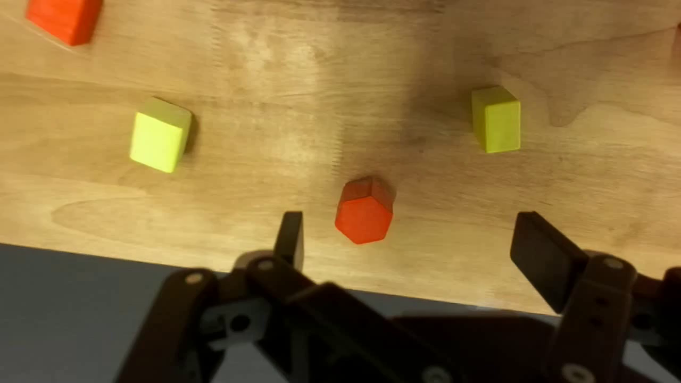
The true length of the small yellow block at x=162, y=118, not its pixel size, is 43 millimetres.
The photo places the small yellow block at x=162, y=118 at a depth of 238 millimetres.
The estimated width of the red hexagonal block at x=365, y=205 is 35 millimetres.
